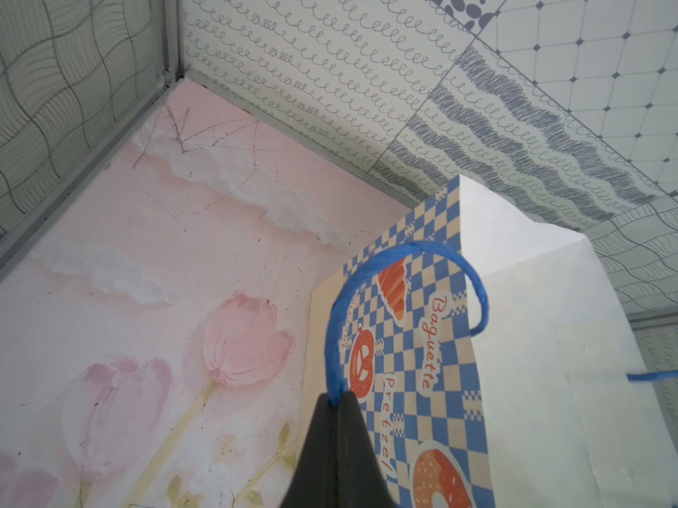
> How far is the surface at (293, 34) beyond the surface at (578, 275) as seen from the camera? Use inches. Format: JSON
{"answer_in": 5.3}
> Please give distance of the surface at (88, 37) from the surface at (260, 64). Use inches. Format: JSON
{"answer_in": 8.6}
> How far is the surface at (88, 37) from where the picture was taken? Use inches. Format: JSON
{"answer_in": 12.6}
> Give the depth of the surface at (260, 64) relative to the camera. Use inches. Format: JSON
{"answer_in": 18.0}
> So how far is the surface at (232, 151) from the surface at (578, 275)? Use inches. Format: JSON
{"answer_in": 18.4}
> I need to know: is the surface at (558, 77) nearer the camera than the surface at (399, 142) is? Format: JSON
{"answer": true}
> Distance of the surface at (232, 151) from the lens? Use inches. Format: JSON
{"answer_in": 17.6}
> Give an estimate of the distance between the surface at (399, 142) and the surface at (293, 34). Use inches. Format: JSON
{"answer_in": 9.1}
